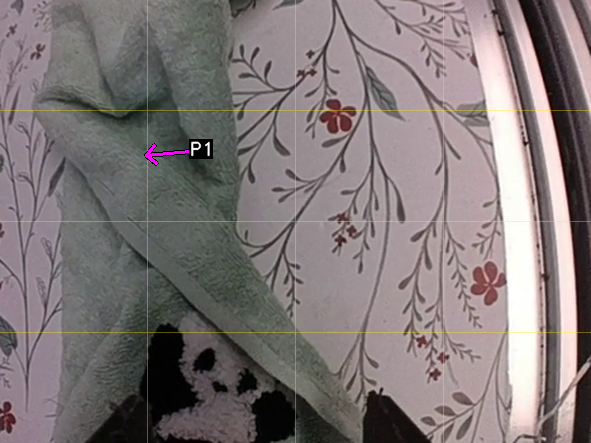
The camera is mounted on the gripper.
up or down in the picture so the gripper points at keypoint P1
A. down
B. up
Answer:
B. up
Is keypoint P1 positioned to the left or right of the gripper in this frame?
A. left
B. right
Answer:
A. left
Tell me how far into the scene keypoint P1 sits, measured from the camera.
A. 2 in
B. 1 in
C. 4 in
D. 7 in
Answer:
D. 7 in
